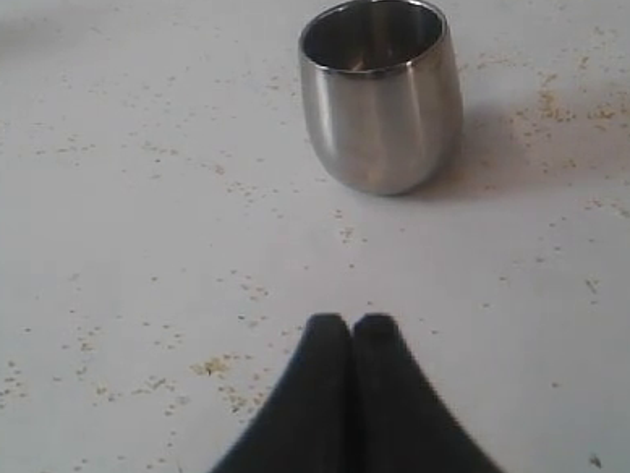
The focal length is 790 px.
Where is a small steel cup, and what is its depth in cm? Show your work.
Pixel: (383, 106)
Edge pixels: (305, 108), (457, 83)
Span in the image = sqrt((457 - 305)^2 + (108 - 83)^2) = 154 px
Actual span: about 6.8 cm
Depth = focal length * actual span / span in the image = 790 * 6.8 / 154 = 34.9 cm
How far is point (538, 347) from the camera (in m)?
0.294
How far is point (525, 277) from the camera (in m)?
0.322
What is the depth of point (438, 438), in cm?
8.2
